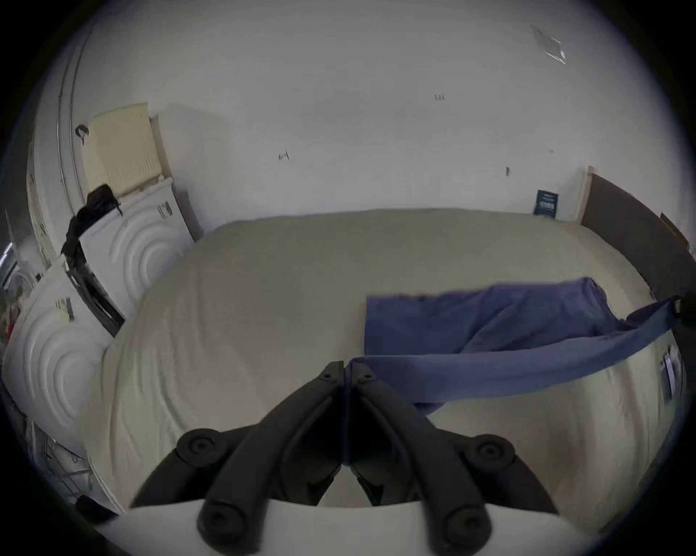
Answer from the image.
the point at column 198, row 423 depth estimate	212 millimeters.
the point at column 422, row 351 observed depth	280 millimeters.
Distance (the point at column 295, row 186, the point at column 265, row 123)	317 millimeters.
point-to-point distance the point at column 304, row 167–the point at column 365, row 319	703 millimeters.
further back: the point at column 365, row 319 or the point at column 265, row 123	The point at column 265, row 123.
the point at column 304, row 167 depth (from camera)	760 millimeters.
